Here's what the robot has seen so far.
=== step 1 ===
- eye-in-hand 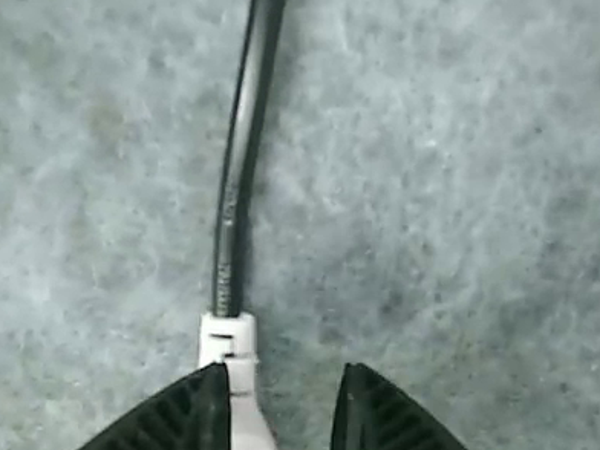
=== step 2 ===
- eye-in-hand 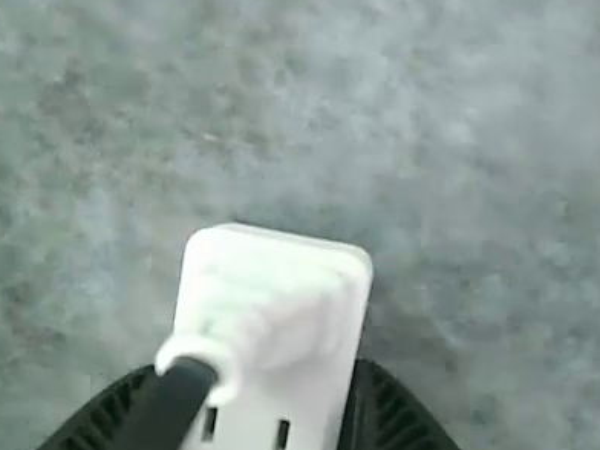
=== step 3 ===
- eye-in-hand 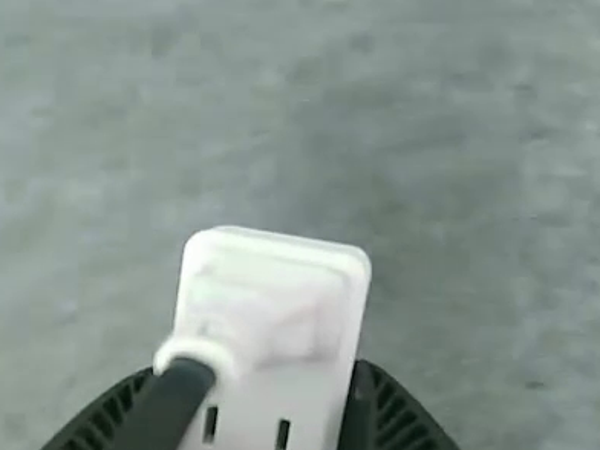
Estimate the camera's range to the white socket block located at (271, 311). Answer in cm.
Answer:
Around 11.7 cm
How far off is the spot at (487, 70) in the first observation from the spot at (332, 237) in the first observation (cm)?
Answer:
Around 3.9 cm
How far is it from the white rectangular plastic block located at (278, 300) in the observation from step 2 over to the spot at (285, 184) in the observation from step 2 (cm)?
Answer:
Around 2.9 cm
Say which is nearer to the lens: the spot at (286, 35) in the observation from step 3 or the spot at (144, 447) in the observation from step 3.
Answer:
The spot at (144, 447) in the observation from step 3
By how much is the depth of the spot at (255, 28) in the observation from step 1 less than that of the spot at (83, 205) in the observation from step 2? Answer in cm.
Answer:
2.1 cm
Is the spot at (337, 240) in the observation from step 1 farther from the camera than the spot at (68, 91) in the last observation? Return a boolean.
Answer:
False
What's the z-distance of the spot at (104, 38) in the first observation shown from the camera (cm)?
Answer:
Around 11.7 cm
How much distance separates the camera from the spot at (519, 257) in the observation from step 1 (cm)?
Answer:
Around 13.2 cm
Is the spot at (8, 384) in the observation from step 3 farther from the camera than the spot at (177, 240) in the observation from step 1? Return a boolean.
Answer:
True
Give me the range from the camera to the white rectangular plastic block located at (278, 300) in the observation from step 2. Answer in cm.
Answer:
Around 11.4 cm
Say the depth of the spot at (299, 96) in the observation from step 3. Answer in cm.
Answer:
Around 21.1 cm
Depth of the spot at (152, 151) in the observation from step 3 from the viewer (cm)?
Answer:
Around 20.2 cm
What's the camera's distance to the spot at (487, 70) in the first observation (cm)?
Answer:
Around 12.3 cm
